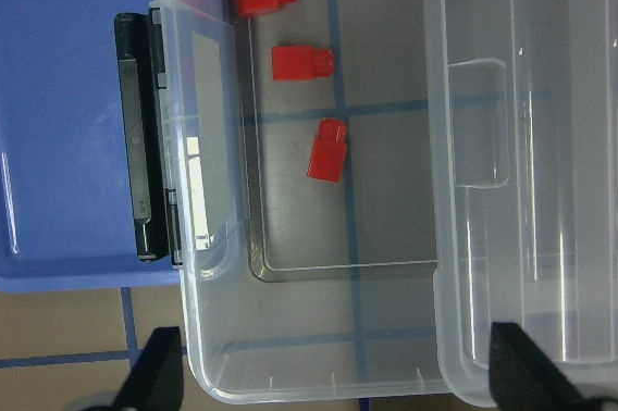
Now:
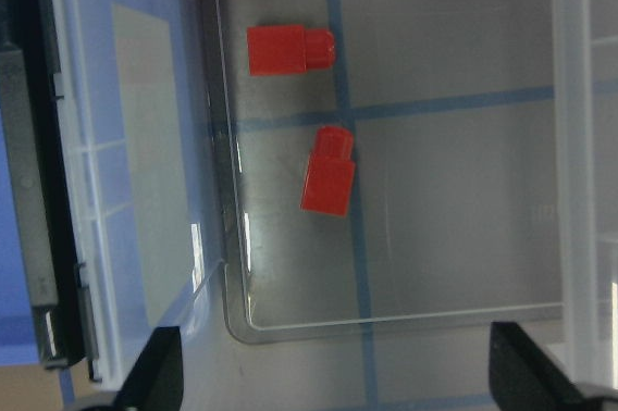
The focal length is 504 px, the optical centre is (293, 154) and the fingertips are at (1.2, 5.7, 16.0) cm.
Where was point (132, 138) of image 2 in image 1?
[201, 115]
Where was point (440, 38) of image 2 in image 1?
[410, 57]
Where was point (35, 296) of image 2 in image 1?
[136, 212]
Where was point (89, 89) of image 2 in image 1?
[182, 83]
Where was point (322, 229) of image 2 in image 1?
[322, 195]
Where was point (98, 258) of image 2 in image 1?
[182, 186]
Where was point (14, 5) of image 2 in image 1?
[132, 32]
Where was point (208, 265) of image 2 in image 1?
[238, 218]
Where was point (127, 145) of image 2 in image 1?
[199, 119]
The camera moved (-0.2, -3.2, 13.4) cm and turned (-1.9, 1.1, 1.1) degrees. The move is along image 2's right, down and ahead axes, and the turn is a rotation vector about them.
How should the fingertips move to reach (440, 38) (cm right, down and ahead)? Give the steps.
Same point in image 1: (410, 57)
Lens distortion: small
Corrected for the turn = (410, 57) rotated by (1.9, -1.1, -1.1) degrees = (399, 38)
Disparity in x = 399 - 440 = -41 px
Pixels from centre = 399 - 293 = 106 px
Depth = (focal length * move right - pixels from centre * move ahead) / disparity = (504 * (-0.2) - 106 * 13.4) / (-41) = (-100.8 - 1420.4) / (-41) = -1521.2 / (-41) = 37.1 cm
Right of the camera = (x - centre x) * depth / focal length = (440 - 293) * 37.1 / 504 = 10.8 cm
Down from the camera = (y - centre y) * depth / focal length = (38 - 154) * 37.1 / 504 = -8.5 cm
From the fingertips = (right, down, depth) - fingertips = (10.8, -8.5, 37.1) - (1.2, 5.7, 16.0) = (9.6, -14.2, 21.1) cm
If I closed now, would that point be between the fingertips? no
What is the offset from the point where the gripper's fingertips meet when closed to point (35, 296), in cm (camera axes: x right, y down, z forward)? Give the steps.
Same point in image 1: (136, 212)
Lens distortion: small
Corrected for the turn = (136, 212) rotated by (1.9, -1.1, -1.1) degrees = (127, 199)
Disparity in y = 199 - 296 = -97 px
Pixels from centre = 199 - 154 = 45 px
Depth = (focal length * move down - pixels from centre * move ahead) / disparity = (504 * (-3.2) - 45 * 13.4) / (-97) = (-1612.8 - 603) / (-97) = -2215.8 / (-97) = 22.8 cm
Right of the camera = (x - centre x) * depth / focal length = (35 - 293) * 22.8 / 504 = -11.7 cm
Down from the camera = (y - centre y) * depth / focal length = (296 - 154) * 22.8 / 504 = 6.4 cm
From the fingertips = (right, down, depth) - fingertips = (-11.7, 6.4, 22.8) - (1.2, 5.7, 16.0) = (-12.9, 0.7, 6.8) cm
If I closed now, would that point be between the fingertips? no
